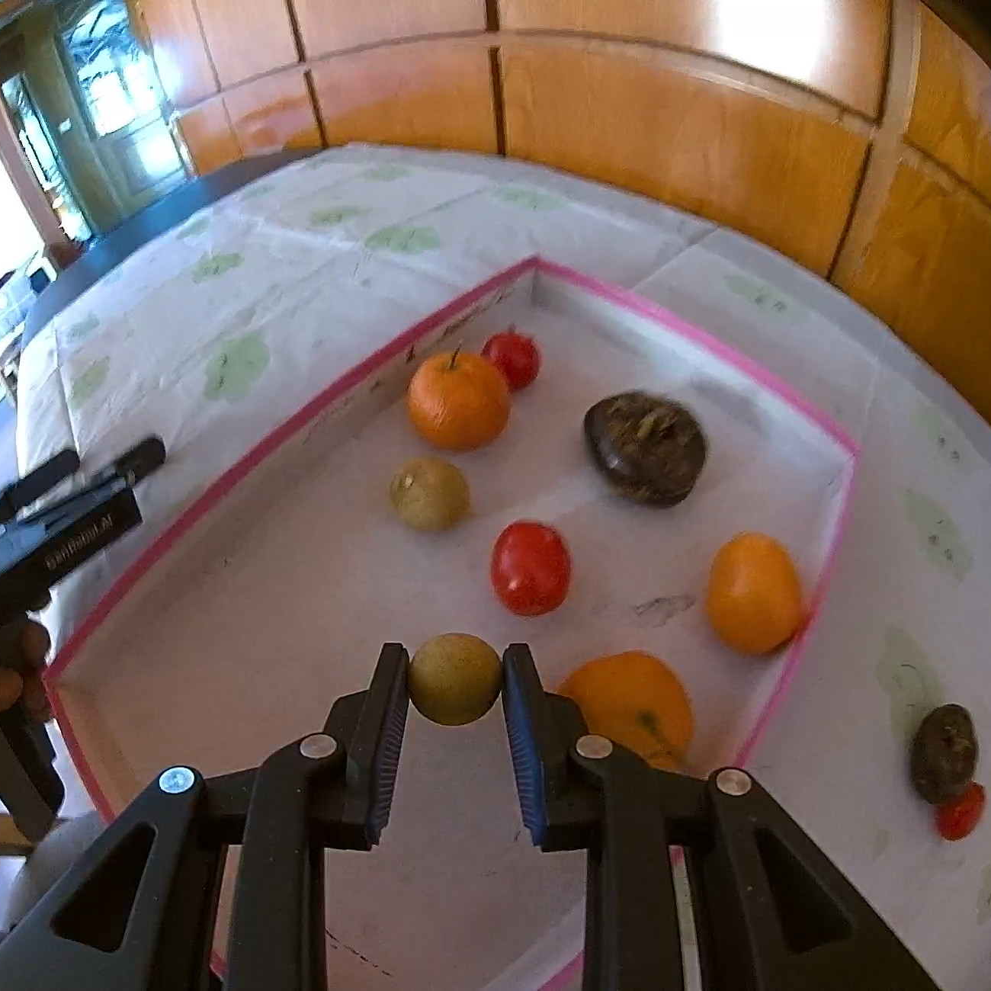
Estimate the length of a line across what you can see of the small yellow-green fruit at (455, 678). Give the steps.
Real size ≈ 2.3 cm
Edge pixels: (455, 633), (455, 726)
Apparent size = 726 - 633 = 93 px
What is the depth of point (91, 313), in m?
0.346
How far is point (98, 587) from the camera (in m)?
0.177
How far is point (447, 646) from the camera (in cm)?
11.2
